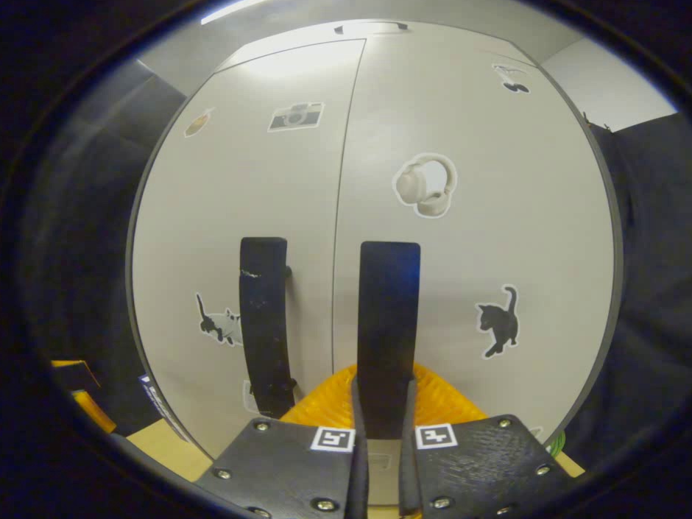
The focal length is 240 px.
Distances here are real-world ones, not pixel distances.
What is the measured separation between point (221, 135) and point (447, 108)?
0.217 meters

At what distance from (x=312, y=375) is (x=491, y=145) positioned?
250mm

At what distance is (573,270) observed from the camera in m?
0.121

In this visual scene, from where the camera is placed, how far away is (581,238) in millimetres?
119

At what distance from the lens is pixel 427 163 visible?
150 millimetres

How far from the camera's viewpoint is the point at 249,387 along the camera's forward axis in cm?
16.8

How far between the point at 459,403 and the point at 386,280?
2.97 inches

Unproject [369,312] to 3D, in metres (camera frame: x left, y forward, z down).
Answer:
(-0.011, 0.111, 0.029)

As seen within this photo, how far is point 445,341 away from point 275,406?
0.132 metres

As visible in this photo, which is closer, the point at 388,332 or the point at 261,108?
the point at 388,332

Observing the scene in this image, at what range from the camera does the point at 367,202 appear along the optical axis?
0.513 ft

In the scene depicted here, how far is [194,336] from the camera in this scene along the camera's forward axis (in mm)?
177

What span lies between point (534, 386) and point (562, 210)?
0.558ft

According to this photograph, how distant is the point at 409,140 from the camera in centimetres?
15.3

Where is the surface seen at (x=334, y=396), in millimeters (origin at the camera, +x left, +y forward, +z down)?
(8, 97, 75)

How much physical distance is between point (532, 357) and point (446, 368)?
74mm

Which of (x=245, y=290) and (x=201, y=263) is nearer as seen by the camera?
(x=245, y=290)

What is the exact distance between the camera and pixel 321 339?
160 millimetres

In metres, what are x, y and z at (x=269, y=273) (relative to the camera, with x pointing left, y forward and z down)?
(0.045, 0.133, 0.009)

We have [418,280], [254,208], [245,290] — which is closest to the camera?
[418,280]

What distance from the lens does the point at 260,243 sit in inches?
5.23

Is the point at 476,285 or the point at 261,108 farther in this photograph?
the point at 261,108

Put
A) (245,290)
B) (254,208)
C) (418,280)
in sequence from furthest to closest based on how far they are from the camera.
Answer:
1. (254,208)
2. (245,290)
3. (418,280)
